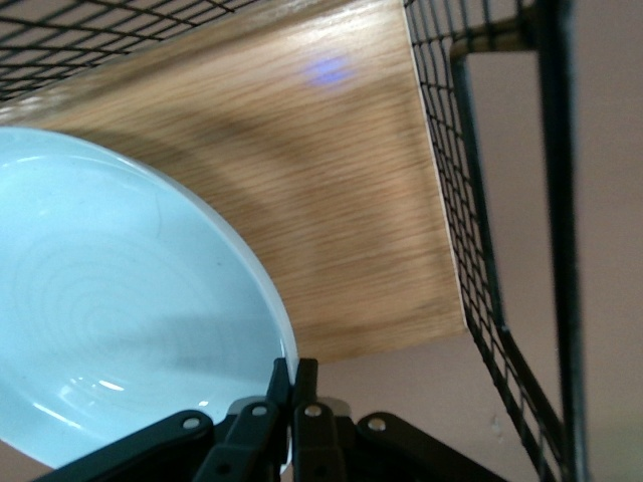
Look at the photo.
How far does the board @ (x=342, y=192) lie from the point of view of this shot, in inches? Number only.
6.8
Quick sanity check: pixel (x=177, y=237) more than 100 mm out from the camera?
Yes
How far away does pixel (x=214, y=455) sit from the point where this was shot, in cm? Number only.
9.2
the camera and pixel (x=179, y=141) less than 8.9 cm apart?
No
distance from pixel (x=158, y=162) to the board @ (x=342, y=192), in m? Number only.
0.083
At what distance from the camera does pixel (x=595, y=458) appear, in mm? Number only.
444
